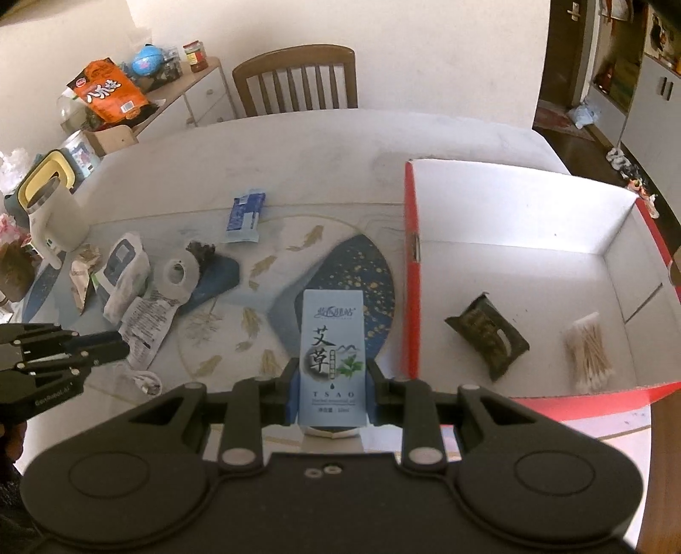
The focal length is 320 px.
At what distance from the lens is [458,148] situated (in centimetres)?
43.3

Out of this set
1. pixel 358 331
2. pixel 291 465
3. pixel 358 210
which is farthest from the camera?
pixel 358 210

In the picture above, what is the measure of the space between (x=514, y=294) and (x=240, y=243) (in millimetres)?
329

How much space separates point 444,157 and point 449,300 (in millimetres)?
252

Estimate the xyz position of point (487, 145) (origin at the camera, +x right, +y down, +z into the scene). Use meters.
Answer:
(0.229, -0.244, 0.428)

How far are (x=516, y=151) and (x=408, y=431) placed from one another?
50.7cm

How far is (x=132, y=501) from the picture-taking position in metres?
0.037

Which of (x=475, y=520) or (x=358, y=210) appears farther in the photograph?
(x=358, y=210)

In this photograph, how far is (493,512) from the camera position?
3.9cm

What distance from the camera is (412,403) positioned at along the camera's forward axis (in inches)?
3.32

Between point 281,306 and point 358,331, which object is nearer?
point 358,331

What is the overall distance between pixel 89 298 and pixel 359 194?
433 mm

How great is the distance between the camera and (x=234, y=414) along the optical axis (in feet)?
0.245

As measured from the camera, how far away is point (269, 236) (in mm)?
384

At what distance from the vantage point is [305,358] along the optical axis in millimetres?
128

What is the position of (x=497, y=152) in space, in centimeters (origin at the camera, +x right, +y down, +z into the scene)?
(24.0, -22.7, 41.6)

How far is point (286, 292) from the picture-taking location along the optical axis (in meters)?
0.334

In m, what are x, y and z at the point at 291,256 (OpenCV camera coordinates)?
(-0.062, -0.048, 0.362)

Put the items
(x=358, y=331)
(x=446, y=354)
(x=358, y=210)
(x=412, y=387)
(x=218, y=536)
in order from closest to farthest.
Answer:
(x=218, y=536), (x=412, y=387), (x=358, y=331), (x=446, y=354), (x=358, y=210)

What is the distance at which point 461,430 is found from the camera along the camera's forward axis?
3.23 inches

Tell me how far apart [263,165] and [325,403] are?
0.471 meters

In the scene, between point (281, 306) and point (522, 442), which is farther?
point (281, 306)

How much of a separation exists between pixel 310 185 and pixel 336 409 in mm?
378
